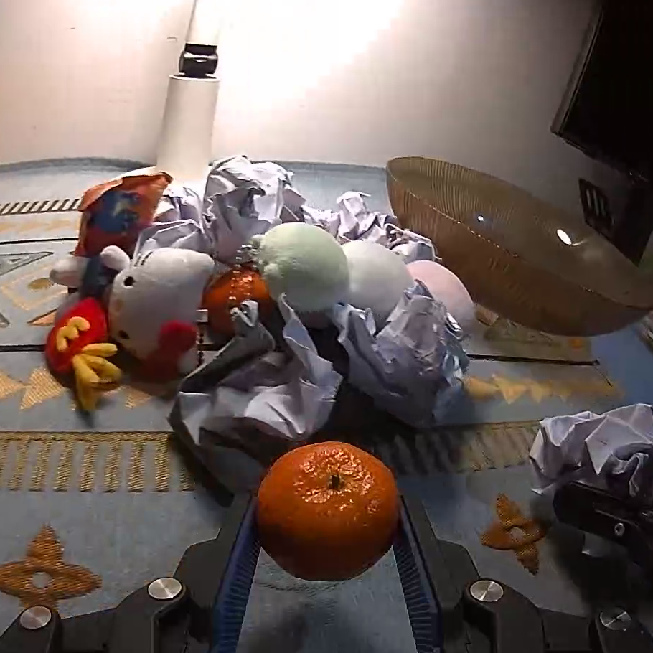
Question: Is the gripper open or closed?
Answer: Partly open, around an orange fruit

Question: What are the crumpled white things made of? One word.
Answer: Paper

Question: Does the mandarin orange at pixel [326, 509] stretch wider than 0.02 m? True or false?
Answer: True.

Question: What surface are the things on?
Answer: They are on a light blue patterned cloth with gold designs.

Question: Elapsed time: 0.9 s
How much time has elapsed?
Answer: 0.9 s

